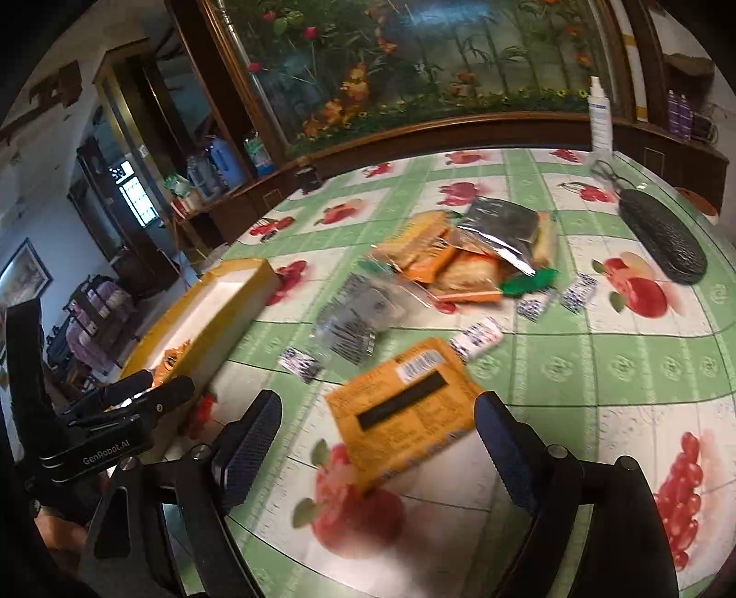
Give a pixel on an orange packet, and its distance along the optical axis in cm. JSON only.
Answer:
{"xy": [405, 409], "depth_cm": 16.3}

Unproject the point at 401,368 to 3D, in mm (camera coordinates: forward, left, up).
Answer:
(185, -17, -34)

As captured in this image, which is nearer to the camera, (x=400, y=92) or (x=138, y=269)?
(x=400, y=92)

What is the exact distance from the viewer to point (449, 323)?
0.725 ft

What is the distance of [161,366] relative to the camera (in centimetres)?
28.1

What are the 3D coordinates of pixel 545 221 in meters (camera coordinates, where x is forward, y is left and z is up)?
(0.214, -0.154, 0.086)

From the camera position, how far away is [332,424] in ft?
0.628

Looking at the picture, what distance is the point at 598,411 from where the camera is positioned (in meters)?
0.129

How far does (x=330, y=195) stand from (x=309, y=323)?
39.3cm

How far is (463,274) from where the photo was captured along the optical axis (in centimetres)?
21.4

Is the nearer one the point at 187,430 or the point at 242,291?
the point at 187,430

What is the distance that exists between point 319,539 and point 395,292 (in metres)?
0.189

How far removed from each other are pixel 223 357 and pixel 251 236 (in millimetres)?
346

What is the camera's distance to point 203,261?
205.4cm

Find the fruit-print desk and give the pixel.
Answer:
[644, 368]

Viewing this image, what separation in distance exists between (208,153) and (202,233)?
0.714m

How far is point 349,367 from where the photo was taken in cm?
22.4

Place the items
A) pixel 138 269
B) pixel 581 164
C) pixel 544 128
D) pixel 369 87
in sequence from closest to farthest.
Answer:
pixel 581 164, pixel 544 128, pixel 369 87, pixel 138 269

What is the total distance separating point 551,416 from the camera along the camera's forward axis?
14.2 cm
